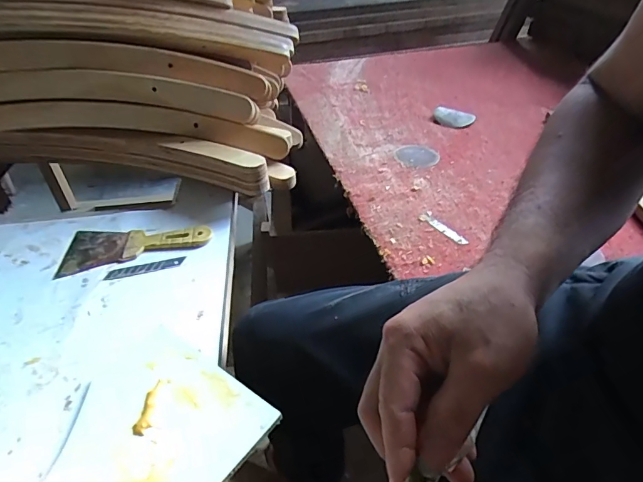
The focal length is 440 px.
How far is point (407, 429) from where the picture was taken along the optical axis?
0.231 metres

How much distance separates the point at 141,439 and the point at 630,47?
503 mm

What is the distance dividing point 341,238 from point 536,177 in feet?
2.507

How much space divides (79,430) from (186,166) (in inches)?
15.89

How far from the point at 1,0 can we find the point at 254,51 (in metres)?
0.406

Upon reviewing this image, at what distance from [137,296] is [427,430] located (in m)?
0.422

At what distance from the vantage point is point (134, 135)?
2.332ft

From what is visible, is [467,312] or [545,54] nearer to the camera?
[467,312]

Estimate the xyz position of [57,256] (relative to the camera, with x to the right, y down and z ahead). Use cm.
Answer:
(-36.8, 2.2, 61.5)

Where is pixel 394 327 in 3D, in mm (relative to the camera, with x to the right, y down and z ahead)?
(42, 50, 251)

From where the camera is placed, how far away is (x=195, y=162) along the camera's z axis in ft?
2.200

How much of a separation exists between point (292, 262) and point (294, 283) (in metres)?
0.086

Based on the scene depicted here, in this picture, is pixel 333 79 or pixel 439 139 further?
pixel 333 79

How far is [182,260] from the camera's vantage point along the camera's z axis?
0.591 meters

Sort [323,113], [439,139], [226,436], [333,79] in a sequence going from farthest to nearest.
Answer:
[333,79], [323,113], [439,139], [226,436]

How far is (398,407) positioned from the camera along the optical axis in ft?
0.766

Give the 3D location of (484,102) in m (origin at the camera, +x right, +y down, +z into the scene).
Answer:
(0.423, -0.359, 1.139)

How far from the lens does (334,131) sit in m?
1.027

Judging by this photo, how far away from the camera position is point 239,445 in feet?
1.267

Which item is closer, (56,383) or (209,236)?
(56,383)

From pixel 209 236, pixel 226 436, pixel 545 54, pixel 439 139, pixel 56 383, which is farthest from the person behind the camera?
pixel 545 54

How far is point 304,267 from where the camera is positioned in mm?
1147

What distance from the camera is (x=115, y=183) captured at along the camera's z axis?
2212 millimetres
